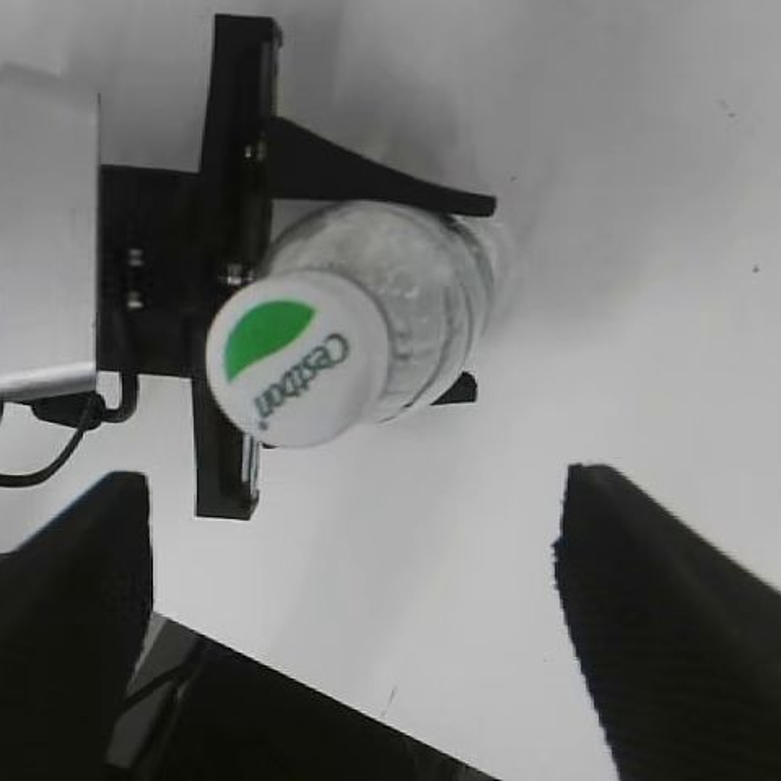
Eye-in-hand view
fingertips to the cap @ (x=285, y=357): 1.3 inches.
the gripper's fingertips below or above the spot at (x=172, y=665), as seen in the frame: Above.
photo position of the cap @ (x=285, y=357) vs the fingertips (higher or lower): Higher.
